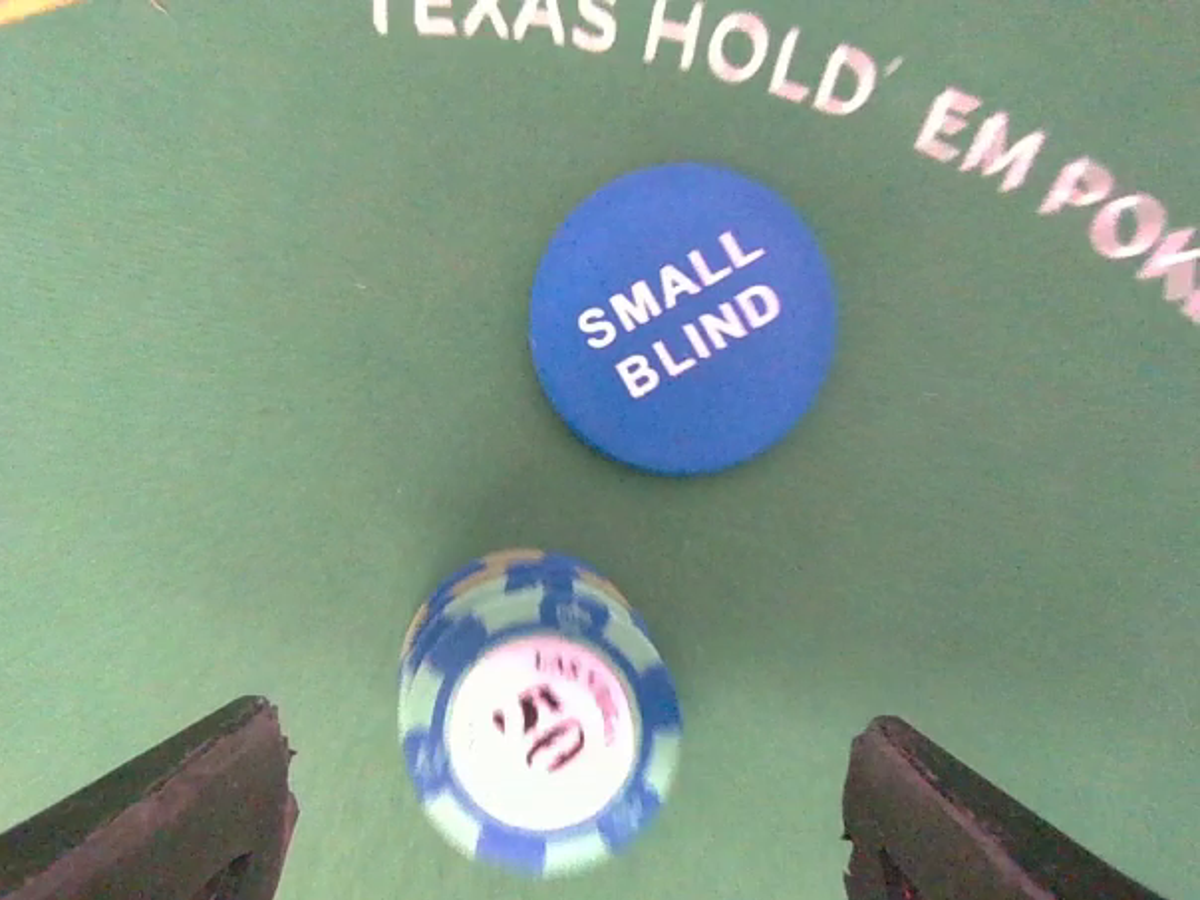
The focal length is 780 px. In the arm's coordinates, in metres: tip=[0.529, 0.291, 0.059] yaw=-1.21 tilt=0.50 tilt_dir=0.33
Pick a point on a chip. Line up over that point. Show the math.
Chip: pixel (539, 724)
Spot straight below the gripper: (572, 718)
Offset right in the image ≈ -0.005 m
Offset up in the image ≈ -0.001 m
Image right, in the arm's axes = (cos(yaw), sin(yaw)) = (cos(-1.21), sin(-1.21)) = (0.353, -0.936)
Image up, in the arm's axes = (-sin(yaw), cos(yaw)) = (0.936, 0.353)
Move = offset right × image right + offset up × image up = -0.005 × (0.353, -0.936) + (-0.001) × (0.936, 0.353) = (-0.003, 0.004) m
New position = tip + move = (0.529, 0.291) + (-0.003, 0.004) = (0.526, 0.295) m
Distance to move = √((-0.003)² + 0.004²) = 0.005 m
Lined up before moving (within 0.02 m)? 0.005 < 0.02, so yes
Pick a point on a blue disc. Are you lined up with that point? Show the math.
Blue disc: pixel (686, 308)
Spot straight below the gripper: (572, 718)
Offset right in the image ≈ 0.018 m
Offset up in the image ≈ 0.061 m
Image right, in the arm's axes = (cos(yaw), sin(yaw)) = (cos(-1.21), sin(-1.21)) = (0.353, -0.936)
Image up, in the arm's axes = (-sin(yaw), cos(yaw)) = (0.936, 0.353)
Move = offset right × image right + offset up × image up = 0.018 × (0.353, -0.936) + 0.061 × (0.936, 0.353) = (0.063, 0.005) m
New position = tip + move = (0.529, 0.291) + (0.063, 0.005) = (0.592, 0.296) m
Distance to move = √(0.063² + 0.005²) = 0.063 m
Lined up (within 0.02 m)? 0.063 ≥ 0.02, so no
